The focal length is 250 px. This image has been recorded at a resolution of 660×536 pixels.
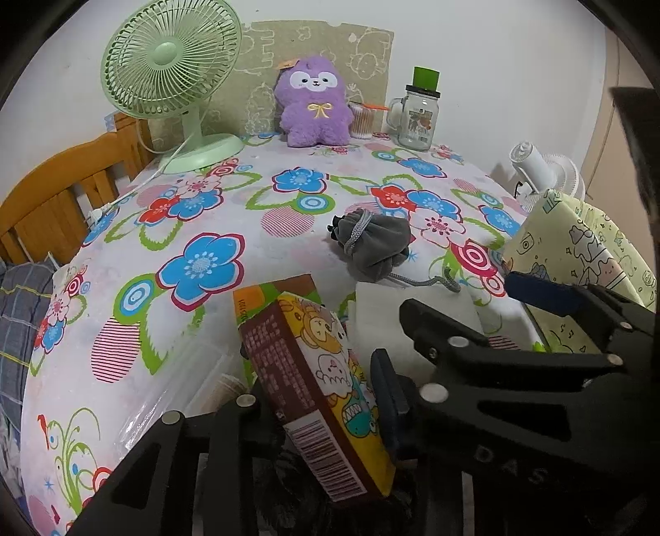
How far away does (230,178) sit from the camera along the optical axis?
0.31 m

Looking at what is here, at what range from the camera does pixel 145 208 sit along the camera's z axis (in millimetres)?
263

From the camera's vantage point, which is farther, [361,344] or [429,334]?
[361,344]

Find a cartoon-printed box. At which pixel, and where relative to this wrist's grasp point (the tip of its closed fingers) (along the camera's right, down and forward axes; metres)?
(314, 362), offset (-0.006, -0.012, -0.054)

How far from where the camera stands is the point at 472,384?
0.214 ft

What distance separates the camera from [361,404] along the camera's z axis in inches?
3.12

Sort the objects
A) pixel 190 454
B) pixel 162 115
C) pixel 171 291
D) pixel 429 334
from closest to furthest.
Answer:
pixel 190 454 < pixel 429 334 < pixel 171 291 < pixel 162 115

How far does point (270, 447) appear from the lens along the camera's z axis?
0.06 metres

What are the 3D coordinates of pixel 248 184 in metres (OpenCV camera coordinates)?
(-0.111, -0.135, 0.299)

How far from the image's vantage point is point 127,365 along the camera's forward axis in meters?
0.13

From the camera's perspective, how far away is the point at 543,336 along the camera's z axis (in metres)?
0.17

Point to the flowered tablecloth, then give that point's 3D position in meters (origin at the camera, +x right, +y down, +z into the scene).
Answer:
(173, 214), at (-0.190, -0.088, 0.251)

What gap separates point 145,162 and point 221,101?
0.22 m

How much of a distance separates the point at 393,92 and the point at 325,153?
0.983 ft

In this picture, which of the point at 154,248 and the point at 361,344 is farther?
the point at 154,248

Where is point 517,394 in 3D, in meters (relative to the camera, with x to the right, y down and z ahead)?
(0.049, 0.028, 0.050)

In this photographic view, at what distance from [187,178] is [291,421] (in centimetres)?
38.7

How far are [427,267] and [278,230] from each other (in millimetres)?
141

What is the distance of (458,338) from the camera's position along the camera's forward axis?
7.8cm
